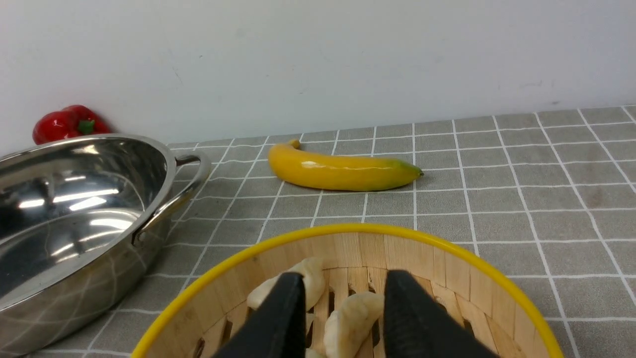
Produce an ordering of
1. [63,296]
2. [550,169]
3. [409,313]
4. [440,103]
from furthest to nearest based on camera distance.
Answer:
[440,103], [550,169], [63,296], [409,313]

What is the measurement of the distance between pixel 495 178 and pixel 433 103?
15.4cm

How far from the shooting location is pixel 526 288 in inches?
12.81

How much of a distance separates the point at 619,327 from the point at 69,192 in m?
0.52

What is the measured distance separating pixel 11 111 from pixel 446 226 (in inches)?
25.13

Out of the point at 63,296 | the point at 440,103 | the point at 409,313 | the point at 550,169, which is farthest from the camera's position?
the point at 440,103

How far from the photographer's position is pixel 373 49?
531 mm

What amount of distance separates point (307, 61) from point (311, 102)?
54 millimetres

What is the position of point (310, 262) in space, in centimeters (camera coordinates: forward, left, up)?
(33.3, 1.2, -5.6)

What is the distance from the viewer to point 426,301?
0.316ft

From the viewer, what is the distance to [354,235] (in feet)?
1.09

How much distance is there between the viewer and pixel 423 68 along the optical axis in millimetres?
536

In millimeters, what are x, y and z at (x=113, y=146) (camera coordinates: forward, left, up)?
(486, 230, 43)

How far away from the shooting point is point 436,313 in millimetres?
91

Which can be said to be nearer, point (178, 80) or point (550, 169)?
point (550, 169)

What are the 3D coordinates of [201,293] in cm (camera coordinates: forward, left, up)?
(29.9, 8.3, -7.0)

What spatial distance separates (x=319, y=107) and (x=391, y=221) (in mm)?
229

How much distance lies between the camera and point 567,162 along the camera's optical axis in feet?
1.47

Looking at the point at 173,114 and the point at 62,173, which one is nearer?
the point at 62,173

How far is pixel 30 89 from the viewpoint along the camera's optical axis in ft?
2.07

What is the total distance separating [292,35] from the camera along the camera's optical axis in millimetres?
535

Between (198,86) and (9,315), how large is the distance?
366 millimetres

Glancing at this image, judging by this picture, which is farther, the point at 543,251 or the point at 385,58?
the point at 385,58
